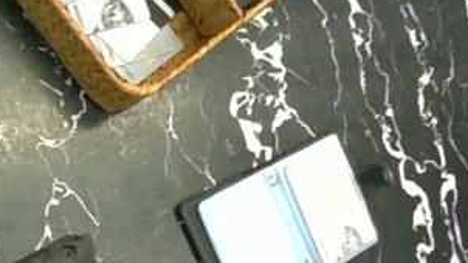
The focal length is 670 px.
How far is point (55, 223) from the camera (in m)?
0.431
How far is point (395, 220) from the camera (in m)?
0.585
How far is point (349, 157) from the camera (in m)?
0.565
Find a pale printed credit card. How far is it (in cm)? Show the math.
Pixel: (335, 214)
Edge pixels: (308, 149), (354, 256)
Apparent size = sqrt((354 - 308)**2 + (256 - 149)**2) = 116 px
Real size ~ 9.4 cm
Depth = focal length * real size / apparent size = 670 * 9.4 / 116 = 54.3 cm
